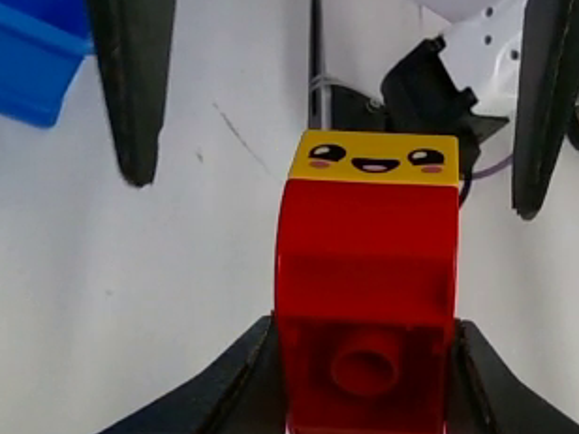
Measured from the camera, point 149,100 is 16.7 cm away.
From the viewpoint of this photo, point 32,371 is 41.2 cm away.
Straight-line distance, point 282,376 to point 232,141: 45.4 cm.
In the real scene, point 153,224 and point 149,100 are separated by 34.1 cm, point to point.
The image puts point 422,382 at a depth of 13.5 cm.
